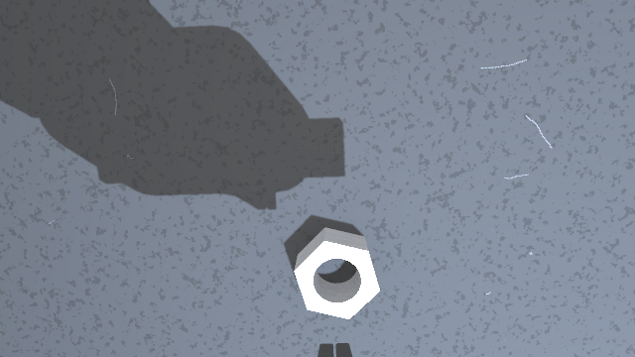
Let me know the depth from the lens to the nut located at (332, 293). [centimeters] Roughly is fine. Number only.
19
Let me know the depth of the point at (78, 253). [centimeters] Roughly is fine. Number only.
20
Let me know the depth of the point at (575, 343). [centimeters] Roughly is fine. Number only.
20
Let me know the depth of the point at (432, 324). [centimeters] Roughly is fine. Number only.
20
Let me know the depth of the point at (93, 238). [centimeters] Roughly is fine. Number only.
20
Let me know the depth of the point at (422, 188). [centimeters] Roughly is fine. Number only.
19
